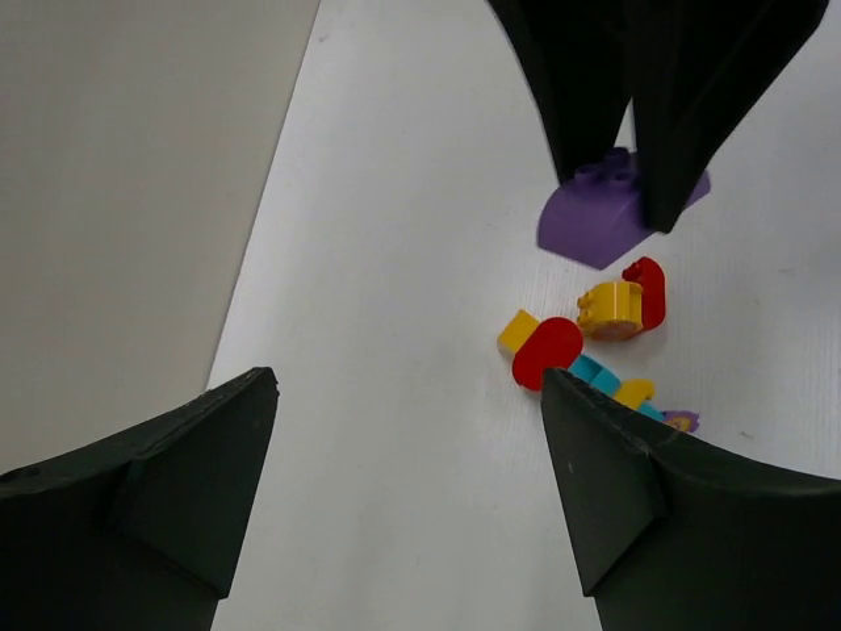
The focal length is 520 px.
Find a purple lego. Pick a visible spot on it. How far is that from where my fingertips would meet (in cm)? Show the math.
Where the fingertips would meet: at (403, 379), depth: about 14.9 cm
Purple lego: at (591, 220), depth: about 18.0 cm
Forward = object depth - fingertip depth = 18.0 - 14.9 = 3.1 cm
Right of the fingertips: about 6.5 cm
Down from the fingertips: about -5.2 cm
Total distance = sqrt(forward^2 + right^2 + down^2) = sqrt(3.1^2 + 6.5^2 + (-5.2)^2) = 8.9 cm
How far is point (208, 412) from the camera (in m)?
0.107
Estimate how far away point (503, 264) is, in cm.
49.3
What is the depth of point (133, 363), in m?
0.475
